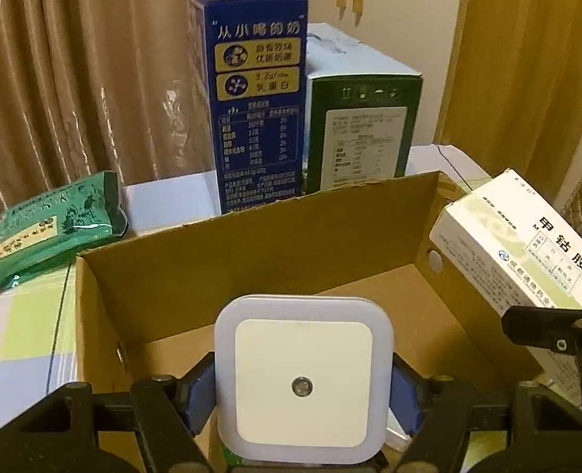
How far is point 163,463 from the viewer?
0.195 feet

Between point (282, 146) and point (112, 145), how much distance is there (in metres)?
1.068

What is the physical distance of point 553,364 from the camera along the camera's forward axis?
147 millimetres

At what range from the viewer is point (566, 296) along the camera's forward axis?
0.155 meters

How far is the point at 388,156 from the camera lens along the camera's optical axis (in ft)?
1.379

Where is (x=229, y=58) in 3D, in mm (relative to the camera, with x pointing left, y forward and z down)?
(54, 309, -154)

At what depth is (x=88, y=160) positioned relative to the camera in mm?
1208

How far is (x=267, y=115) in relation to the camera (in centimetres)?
35.8

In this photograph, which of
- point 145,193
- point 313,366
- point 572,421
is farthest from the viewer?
point 145,193

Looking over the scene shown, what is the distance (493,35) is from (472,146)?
0.226 metres

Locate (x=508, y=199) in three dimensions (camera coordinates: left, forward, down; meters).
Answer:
(-0.116, 0.186, -0.021)

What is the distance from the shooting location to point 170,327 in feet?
1.138

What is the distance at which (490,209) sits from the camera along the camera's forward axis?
181 mm

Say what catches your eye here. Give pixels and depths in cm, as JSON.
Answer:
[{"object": "white square night light", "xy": [303, 384], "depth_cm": 12.1}]

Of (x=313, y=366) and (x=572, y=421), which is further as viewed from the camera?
(x=313, y=366)

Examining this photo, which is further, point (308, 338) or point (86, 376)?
point (86, 376)

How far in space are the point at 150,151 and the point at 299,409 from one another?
138.5 centimetres

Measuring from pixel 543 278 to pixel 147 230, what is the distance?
440 millimetres
